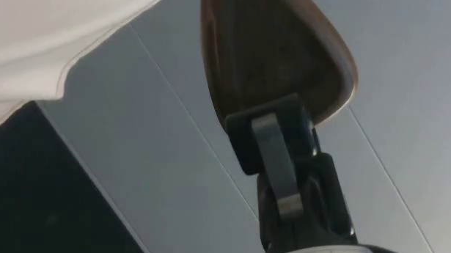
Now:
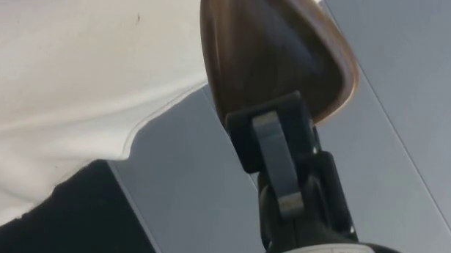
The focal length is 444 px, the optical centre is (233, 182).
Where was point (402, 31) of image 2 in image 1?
out of view
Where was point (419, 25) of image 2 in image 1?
out of view
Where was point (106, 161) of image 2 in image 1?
[38, 105]
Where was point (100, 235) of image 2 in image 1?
[40, 181]
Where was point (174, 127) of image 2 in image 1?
[105, 65]
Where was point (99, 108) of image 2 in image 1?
[29, 48]
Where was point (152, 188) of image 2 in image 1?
[90, 130]
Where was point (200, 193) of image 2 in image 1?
[139, 132]
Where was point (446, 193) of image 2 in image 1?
[367, 114]
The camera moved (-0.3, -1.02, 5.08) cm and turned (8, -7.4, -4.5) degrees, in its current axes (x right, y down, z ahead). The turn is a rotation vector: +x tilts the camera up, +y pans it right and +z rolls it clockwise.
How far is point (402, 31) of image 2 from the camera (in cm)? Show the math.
Match in image 1: out of view, so can't triangulate
Depth by eye ≈ 102.5 cm
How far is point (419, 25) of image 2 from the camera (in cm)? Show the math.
Match in image 1: out of view, so can't triangulate
Depth by eye ≈ 101.2 cm
